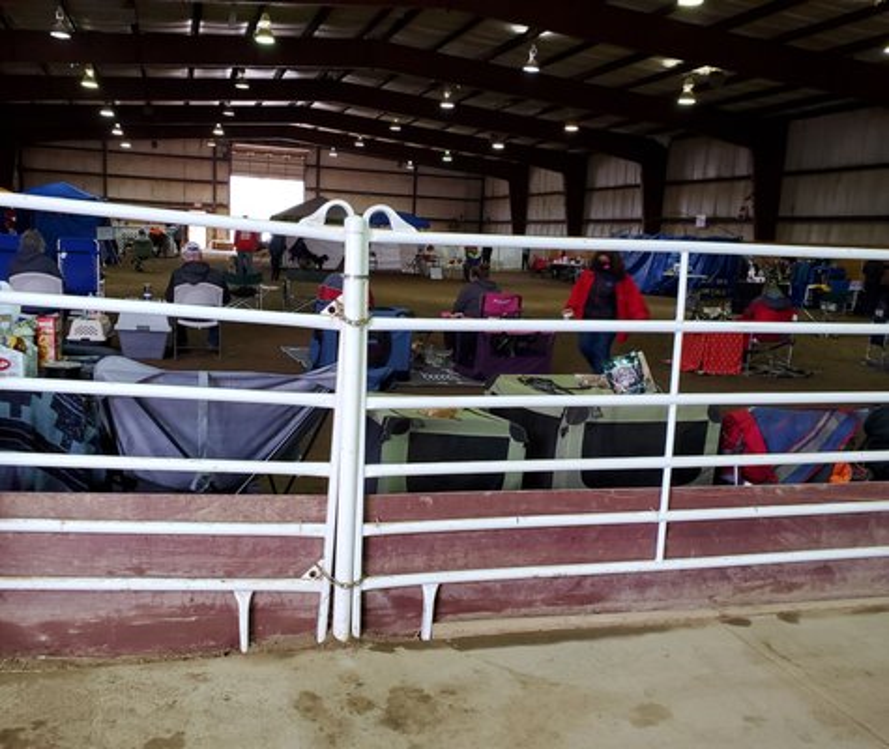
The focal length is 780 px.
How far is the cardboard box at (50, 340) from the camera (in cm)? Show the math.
Edges: (46, 315), (49, 365)
Physical span: about 22.1 cm
Apparent span = sqrt((49 - 46)^2 + (365 - 315)^2) = 50 px
Distance from the camera = focal length * physical span / apparent span = 780 * 22.1 / 50 = 344.8 cm
